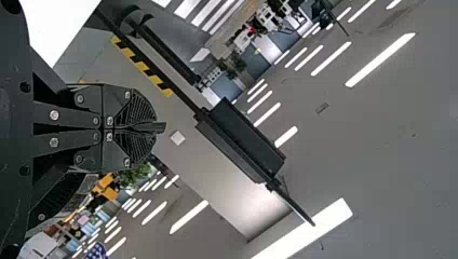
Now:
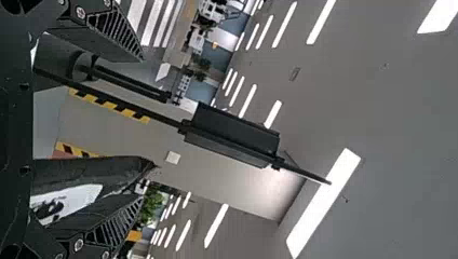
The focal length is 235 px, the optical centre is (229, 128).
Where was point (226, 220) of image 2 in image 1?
[200, 216]
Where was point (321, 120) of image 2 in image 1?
[329, 162]
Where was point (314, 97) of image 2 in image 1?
[332, 138]
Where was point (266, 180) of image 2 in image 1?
[254, 196]
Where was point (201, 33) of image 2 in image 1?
[249, 35]
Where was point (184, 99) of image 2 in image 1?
[207, 89]
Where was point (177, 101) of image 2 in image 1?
[201, 89]
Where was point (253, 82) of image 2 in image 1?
[278, 100]
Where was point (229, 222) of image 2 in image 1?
[202, 220]
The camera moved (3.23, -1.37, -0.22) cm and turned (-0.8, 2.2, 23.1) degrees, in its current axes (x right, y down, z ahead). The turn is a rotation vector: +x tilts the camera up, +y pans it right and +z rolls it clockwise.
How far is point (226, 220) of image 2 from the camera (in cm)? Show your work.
Same point in image 1: (200, 216)
Lens distortion: small
Without the rotation = (200, 216) rotated by (0.8, -2.2, -23.1) degrees = (227, 219)
Shift in x = 227 − 226 = 1 px, too small to triangulate
Depth by eye ≈ 470.0 cm
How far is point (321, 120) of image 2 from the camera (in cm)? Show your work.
Same point in image 1: (329, 162)
Lens distortion: small
Without the rotation = (329, 162) rotated by (0.8, -2.2, -23.1) degrees = (323, 119)
Shift in x = 323 − 321 = 2 px, too small to triangulate
Depth by eye ≈ 291.9 cm
